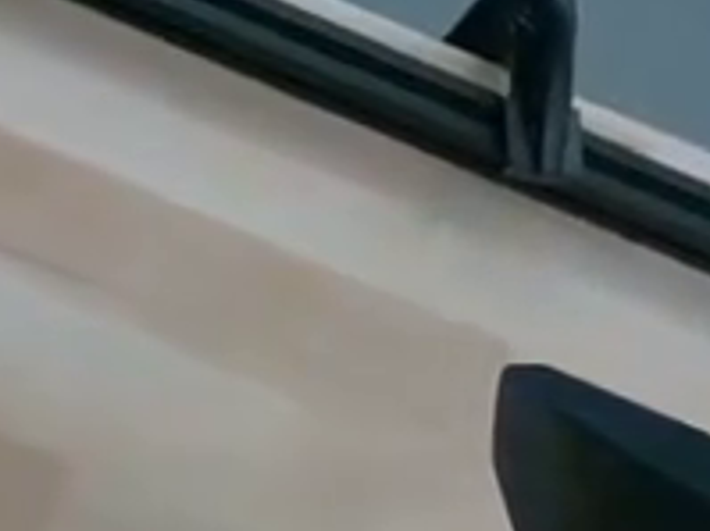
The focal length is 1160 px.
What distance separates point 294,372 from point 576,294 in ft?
0.326

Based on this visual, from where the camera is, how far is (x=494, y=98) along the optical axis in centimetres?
39.2

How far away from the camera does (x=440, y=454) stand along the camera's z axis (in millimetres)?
363

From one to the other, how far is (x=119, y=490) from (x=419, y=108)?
154 mm

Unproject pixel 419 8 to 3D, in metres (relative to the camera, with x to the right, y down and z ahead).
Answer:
(0.074, -0.321, 1.490)

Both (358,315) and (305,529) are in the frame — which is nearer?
(305,529)

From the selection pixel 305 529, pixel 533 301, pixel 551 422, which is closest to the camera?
pixel 551 422

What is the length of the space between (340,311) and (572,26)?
0.117 metres

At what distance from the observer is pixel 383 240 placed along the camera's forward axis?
1.250 feet

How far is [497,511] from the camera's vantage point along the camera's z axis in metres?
0.363

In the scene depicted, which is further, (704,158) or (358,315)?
(704,158)

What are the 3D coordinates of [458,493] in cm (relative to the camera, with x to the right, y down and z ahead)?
(2.8, 6.7, 36.1)

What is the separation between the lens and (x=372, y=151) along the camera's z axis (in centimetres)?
39.1

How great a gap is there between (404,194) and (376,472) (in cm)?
9.1

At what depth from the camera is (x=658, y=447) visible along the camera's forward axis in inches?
3.79

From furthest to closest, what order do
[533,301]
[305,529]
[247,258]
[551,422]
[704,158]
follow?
[704,158] → [533,301] → [247,258] → [305,529] → [551,422]

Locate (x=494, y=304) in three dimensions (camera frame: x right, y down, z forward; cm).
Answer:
(4.2, 1.2, 38.6)

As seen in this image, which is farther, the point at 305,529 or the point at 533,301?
the point at 533,301

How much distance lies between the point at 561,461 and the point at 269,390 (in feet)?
0.825

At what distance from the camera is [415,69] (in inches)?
15.24

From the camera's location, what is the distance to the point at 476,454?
36.7 cm

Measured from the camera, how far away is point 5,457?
319 millimetres

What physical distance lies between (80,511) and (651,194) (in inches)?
8.14
